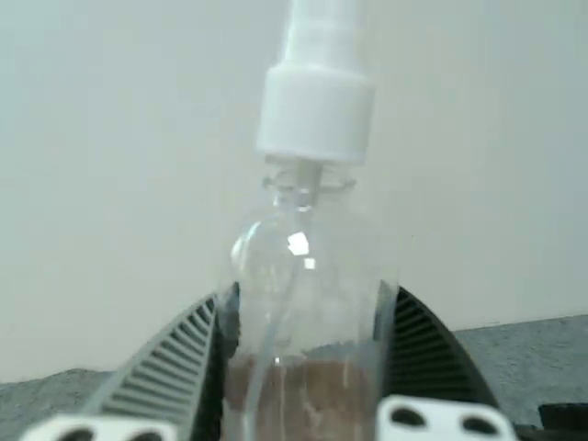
| camera depth of the bottle near (307, 303) | 105 mm. |
| camera-to-surface at (109, 409) distance | 80 mm. |
| which nearer the surface at (491, 147) vs the surface at (110, 391) | The surface at (110, 391). |
| measured distance the bottle near (307, 303) to the surface at (109, 409) | 49 mm. |
| the surface at (188, 365) z-depth | 94 mm. |
